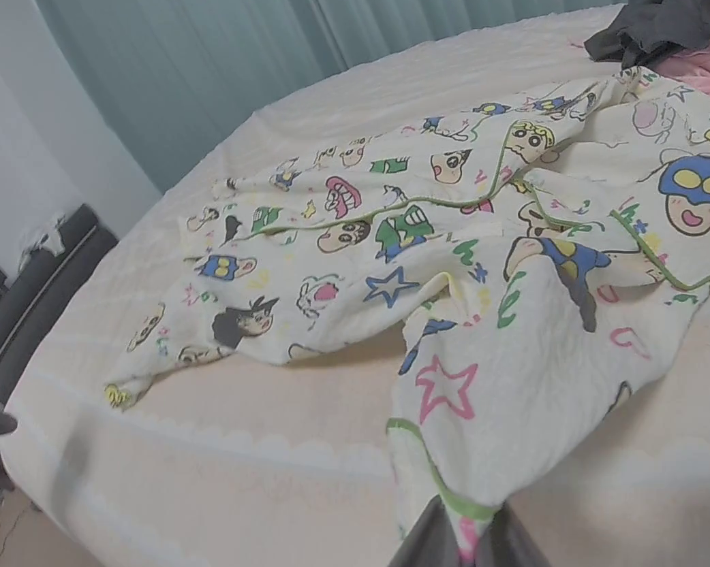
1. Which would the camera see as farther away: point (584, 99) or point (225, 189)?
point (225, 189)
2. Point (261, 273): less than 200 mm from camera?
no
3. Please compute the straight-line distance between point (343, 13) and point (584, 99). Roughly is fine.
approximately 1528 mm
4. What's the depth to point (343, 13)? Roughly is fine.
approximately 1343 mm
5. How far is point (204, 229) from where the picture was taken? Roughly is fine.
approximately 443 mm
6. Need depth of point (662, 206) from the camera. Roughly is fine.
approximately 132 mm
